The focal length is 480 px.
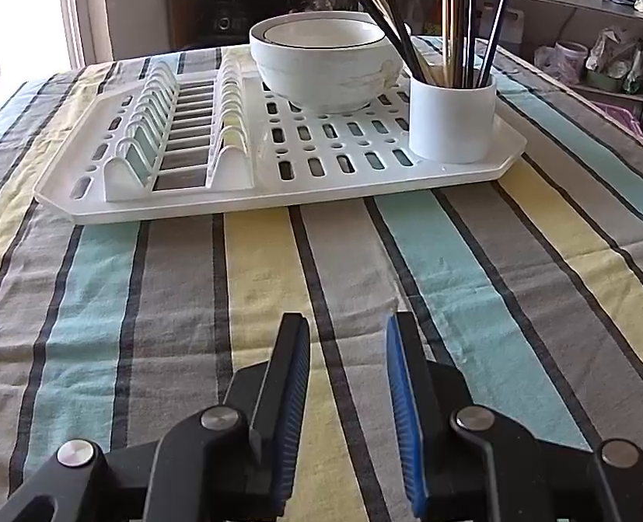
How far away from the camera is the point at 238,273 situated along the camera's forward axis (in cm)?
27.6

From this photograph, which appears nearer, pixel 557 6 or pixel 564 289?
pixel 564 289

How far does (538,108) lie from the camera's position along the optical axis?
1.541 feet

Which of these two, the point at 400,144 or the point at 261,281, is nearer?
the point at 261,281

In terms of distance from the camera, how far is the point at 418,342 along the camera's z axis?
0.339ft

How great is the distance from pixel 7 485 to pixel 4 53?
6.986 feet

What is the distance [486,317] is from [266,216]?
0.514 ft

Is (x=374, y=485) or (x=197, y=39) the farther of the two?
(x=197, y=39)

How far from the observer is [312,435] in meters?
0.196

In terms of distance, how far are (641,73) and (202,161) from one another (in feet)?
5.467

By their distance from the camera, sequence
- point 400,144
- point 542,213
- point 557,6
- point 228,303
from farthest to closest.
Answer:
point 557,6 > point 400,144 > point 542,213 > point 228,303

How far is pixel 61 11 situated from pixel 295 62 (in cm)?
129.1

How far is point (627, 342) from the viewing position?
22.3 cm

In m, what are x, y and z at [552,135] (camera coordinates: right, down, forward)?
(0.225, -0.119, 0.416)

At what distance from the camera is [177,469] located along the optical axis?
7.2 cm

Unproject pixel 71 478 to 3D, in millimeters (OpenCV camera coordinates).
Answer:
(-43, 38, 68)

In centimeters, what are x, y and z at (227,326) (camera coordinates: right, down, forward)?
(-4.9, 3.4, 24.3)

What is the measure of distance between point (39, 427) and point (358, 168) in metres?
0.274

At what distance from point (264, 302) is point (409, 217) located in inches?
4.65

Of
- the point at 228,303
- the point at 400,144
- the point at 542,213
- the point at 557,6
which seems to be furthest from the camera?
the point at 557,6

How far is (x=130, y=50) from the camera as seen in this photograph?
53.92 inches

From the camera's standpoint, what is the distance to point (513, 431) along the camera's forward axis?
0.074 m

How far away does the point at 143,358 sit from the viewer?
22.6cm
